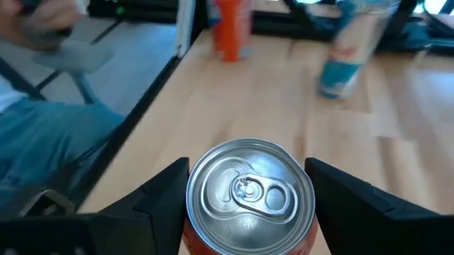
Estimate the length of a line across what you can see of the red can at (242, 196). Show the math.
Actual size: about 5.0 cm
Edges: (186, 196), (314, 196)
Size in pixels = 314 - 186 = 128 px
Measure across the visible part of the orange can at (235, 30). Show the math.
Actual size: about 6.5 cm
Edges: (211, 30), (250, 30)
Size in pixels = 250 - 211 = 39 px
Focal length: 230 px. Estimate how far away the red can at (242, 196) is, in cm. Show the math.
Depth = focal length * actual size / size in pixels = 230 * 5.0 / 128 = 9.0 cm
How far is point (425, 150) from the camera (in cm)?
28.2
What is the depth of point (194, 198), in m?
0.09
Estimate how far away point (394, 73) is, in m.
0.38
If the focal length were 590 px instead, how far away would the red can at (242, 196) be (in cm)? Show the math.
Depth = focal length * actual size / size in pixels = 590 * 5.0 / 128 = 23.0 cm
